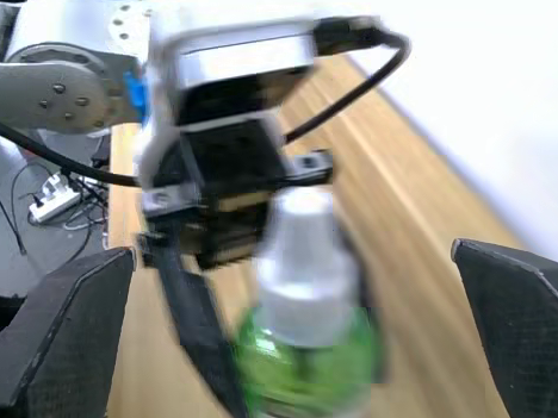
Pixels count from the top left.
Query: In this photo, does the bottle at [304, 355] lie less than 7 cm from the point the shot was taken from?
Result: no
